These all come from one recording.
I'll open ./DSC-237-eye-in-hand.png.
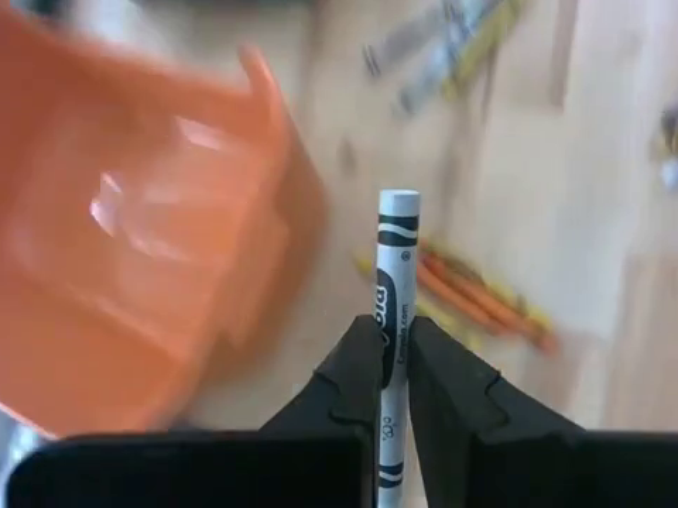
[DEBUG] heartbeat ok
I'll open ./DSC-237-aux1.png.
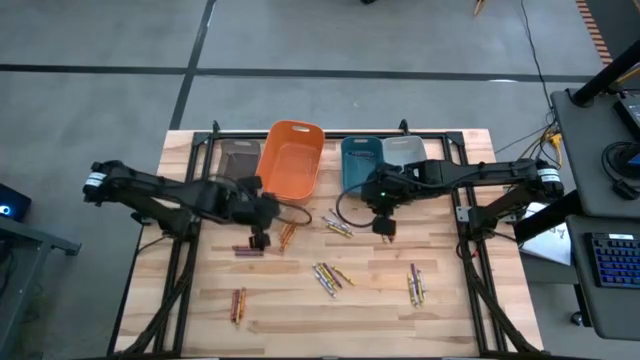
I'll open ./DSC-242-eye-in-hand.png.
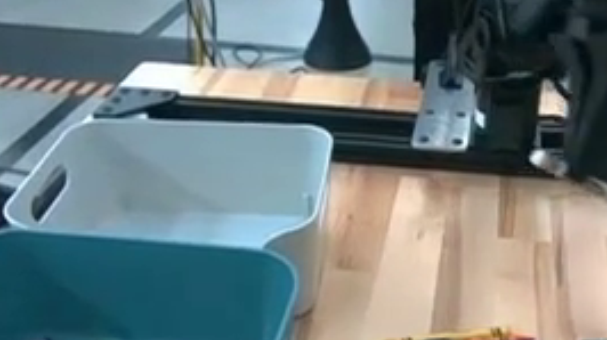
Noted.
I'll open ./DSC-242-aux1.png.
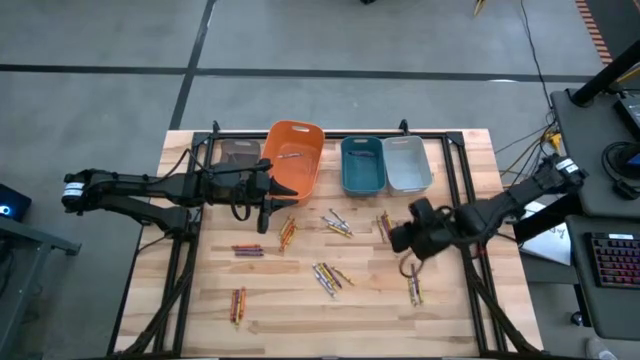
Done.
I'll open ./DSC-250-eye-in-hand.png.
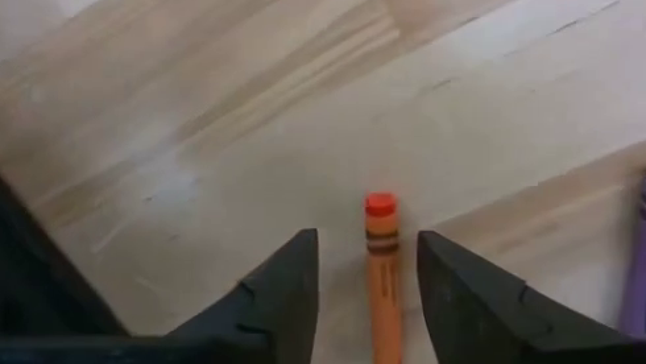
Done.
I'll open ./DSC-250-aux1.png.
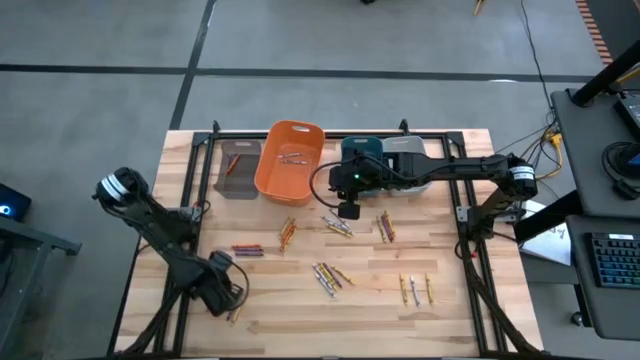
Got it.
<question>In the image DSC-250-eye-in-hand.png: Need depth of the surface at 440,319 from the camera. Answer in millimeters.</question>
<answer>88 millimeters.</answer>
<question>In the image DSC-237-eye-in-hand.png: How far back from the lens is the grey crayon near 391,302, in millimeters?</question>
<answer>99 millimeters.</answer>
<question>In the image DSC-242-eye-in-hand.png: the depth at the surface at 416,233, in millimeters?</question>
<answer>583 millimeters.</answer>
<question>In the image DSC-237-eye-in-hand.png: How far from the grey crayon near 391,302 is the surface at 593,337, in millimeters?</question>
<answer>198 millimeters.</answer>
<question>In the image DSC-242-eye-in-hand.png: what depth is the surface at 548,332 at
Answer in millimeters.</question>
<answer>476 millimeters.</answer>
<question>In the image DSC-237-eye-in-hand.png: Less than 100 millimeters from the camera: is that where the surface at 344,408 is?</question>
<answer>Yes.</answer>
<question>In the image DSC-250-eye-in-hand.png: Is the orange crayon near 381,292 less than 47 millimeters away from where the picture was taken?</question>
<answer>No.</answer>
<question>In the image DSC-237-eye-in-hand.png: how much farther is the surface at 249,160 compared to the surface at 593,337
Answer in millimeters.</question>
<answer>70 millimeters.</answer>
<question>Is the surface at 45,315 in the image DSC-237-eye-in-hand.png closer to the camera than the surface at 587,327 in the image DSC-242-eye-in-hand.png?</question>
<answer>Yes.</answer>
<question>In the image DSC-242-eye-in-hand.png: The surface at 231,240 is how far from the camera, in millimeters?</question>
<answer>588 millimeters.</answer>
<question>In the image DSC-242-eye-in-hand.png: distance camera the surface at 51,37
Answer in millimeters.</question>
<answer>3278 millimeters.</answer>
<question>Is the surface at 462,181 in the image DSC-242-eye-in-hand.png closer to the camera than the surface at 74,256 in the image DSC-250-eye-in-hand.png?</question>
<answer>No.</answer>
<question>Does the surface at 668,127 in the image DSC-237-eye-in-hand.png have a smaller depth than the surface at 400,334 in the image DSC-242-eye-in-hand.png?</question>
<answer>Yes.</answer>
